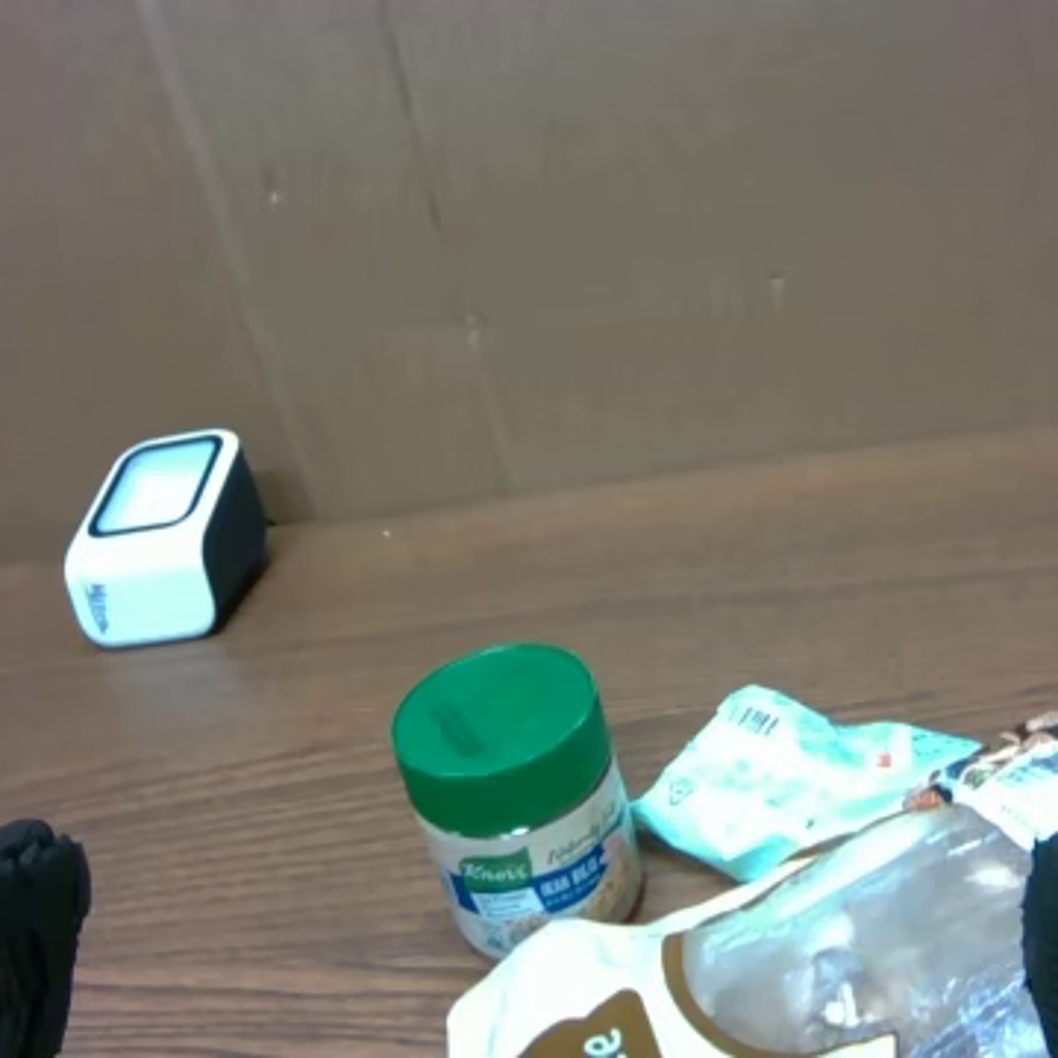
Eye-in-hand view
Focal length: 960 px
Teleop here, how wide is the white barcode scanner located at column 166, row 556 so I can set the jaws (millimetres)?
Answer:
119 millimetres
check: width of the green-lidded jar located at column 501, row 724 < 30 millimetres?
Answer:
no
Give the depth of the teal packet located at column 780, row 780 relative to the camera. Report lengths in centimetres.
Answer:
33 centimetres
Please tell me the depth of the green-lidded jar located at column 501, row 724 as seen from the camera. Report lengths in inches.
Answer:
11 inches
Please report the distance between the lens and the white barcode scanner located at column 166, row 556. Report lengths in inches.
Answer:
21 inches
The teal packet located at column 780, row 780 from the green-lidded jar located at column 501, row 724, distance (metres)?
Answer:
0.11 metres
